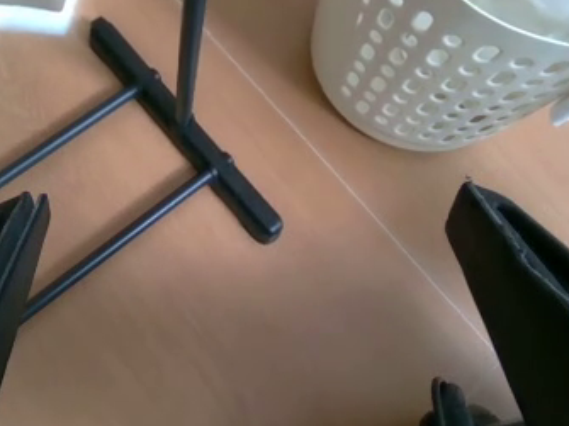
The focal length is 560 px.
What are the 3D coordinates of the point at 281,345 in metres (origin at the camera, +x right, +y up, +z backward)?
(-0.007, -0.172, -0.730)

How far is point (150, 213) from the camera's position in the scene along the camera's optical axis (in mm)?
722

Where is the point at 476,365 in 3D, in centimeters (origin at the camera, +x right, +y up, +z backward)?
(25.1, -20.4, -77.9)

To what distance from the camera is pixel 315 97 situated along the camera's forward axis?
2.807ft

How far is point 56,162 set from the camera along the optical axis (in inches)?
29.09

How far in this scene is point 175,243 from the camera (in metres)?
0.741

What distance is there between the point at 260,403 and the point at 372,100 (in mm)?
413

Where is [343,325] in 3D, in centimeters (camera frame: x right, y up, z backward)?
(7.5, -14.9, -75.7)

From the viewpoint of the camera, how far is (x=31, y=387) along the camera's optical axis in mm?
645

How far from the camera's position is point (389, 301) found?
78.2 centimetres

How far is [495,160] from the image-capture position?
0.891 metres

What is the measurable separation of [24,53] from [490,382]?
0.794 metres

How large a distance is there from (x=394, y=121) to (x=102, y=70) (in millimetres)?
419

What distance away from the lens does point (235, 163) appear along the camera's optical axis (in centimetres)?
79.6

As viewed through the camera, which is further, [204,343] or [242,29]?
[242,29]

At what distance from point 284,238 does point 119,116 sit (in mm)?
291

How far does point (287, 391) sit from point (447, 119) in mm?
394

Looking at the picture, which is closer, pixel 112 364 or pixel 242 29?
pixel 112 364

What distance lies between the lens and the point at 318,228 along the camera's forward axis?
79.2 centimetres

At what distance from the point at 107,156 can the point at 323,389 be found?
16.76 inches

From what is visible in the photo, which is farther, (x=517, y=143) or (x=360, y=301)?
(x=517, y=143)
